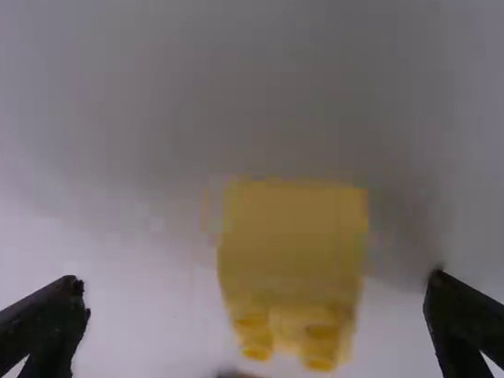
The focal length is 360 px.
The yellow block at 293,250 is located 2.4 cm from the end effector's fingertips.
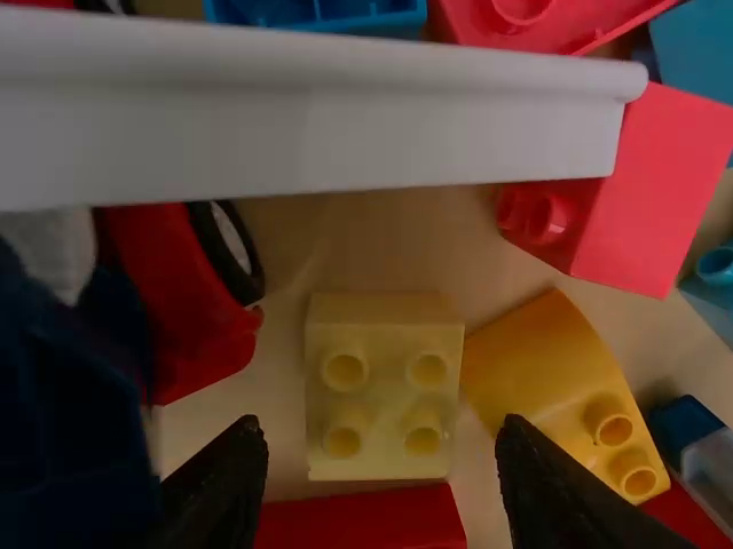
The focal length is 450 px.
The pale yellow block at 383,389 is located 1.2 cm from the end effector's fingertips.
